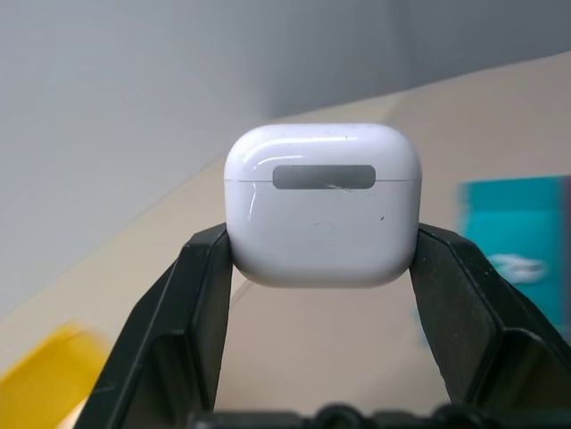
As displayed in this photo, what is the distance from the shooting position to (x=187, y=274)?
0.073 metres

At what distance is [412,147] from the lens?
8.5cm

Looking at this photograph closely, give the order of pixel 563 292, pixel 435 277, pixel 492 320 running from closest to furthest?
pixel 492 320 < pixel 435 277 < pixel 563 292

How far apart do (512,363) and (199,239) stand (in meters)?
0.070

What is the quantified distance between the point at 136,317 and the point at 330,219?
0.150 feet

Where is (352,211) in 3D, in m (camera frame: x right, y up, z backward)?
(0.016, 0.001, -0.083)

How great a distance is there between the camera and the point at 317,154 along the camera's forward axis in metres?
0.085

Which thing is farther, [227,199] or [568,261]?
[568,261]

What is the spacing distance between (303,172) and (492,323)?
4.9 centimetres

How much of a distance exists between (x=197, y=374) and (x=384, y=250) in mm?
49

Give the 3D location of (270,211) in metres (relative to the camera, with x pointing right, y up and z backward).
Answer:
(-0.003, 0.001, -0.084)

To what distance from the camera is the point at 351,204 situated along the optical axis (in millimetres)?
83

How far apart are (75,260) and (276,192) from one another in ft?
1.984

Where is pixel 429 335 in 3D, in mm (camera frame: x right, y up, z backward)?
(35, -29, -84)

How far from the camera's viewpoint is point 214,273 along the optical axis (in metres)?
0.079

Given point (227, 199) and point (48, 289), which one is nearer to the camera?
point (227, 199)

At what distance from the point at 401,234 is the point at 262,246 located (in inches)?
1.31

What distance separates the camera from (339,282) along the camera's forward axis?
0.294ft

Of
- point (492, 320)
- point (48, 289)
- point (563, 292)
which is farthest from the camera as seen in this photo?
point (48, 289)

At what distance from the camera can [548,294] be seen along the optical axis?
20.4 cm

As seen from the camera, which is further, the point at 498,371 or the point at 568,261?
the point at 568,261

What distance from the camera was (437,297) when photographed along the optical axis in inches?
3.17

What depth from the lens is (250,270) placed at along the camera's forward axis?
0.088 metres
